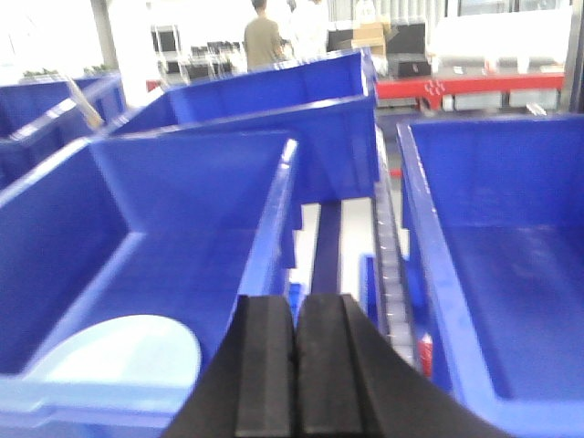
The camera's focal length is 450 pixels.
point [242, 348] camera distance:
94 millimeters.
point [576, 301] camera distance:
536 millimeters.
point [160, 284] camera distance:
646 millimeters.
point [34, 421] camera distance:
295 millimeters.
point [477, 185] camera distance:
652 millimeters.
